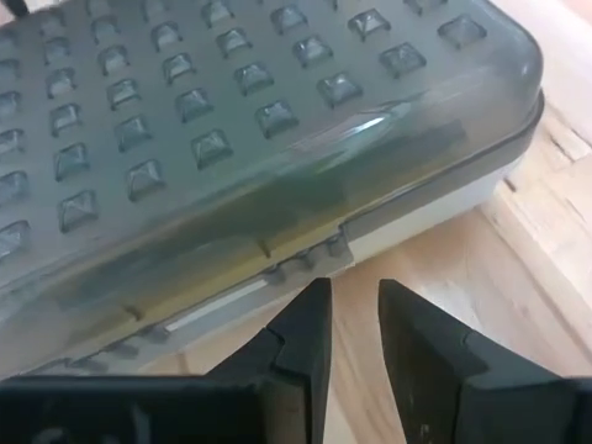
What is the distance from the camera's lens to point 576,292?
5.13 inches

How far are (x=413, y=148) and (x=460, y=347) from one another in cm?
4.9

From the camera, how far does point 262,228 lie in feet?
0.330

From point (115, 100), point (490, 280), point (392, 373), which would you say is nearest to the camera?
point (392, 373)

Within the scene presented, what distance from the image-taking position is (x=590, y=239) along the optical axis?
13.6 cm

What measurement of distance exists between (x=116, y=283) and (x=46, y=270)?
0.053ft

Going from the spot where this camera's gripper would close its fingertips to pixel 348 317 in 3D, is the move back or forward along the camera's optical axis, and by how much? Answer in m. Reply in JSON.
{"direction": "forward", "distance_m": 0.033}

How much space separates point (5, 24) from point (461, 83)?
6.19 inches

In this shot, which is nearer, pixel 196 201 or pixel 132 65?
pixel 196 201

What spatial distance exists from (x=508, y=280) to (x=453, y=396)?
0.298 ft

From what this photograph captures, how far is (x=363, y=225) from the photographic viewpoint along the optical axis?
108 millimetres

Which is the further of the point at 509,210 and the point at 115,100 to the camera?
the point at 509,210

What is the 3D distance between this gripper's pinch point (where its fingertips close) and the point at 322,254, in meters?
0.014

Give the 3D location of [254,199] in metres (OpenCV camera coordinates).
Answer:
(-0.010, -0.005, 0.096)

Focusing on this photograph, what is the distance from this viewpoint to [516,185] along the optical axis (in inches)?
5.89

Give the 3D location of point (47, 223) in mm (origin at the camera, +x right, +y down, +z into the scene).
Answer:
(-61, 0, 101)

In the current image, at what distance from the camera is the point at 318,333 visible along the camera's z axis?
0.242 feet

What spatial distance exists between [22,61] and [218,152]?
0.085 metres

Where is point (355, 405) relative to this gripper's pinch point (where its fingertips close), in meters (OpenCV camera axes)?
(0.003, 0.040, 0.020)

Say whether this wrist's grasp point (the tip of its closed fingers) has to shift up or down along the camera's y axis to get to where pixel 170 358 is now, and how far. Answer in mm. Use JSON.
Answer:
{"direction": "down", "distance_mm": 31}

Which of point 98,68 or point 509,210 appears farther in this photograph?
point 509,210

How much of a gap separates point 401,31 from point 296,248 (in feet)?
0.210

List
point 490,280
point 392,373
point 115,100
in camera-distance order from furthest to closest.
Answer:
point 490,280 > point 115,100 > point 392,373

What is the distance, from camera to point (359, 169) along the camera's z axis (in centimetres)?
9.6

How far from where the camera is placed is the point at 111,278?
9.7cm

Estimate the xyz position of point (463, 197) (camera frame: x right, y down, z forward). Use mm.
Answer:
(49, -7, 115)

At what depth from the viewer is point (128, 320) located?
0.339 ft
